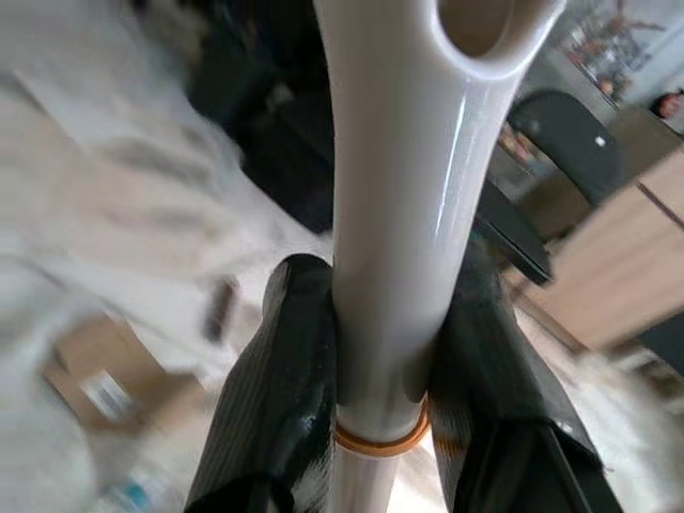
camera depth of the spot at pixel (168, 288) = 889 mm
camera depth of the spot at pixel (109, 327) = 763 mm
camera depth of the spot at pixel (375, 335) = 72 mm
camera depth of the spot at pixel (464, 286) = 81 mm
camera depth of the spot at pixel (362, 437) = 90 mm
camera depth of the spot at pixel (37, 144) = 891 mm
